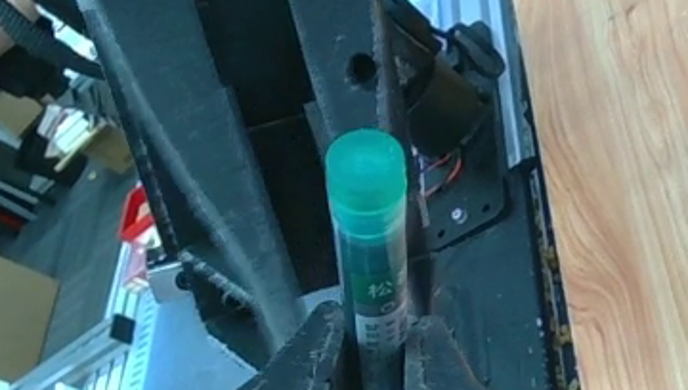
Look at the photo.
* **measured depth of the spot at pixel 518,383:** 463 millimetres
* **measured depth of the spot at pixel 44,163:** 4468 millimetres
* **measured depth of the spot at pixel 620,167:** 484 millimetres
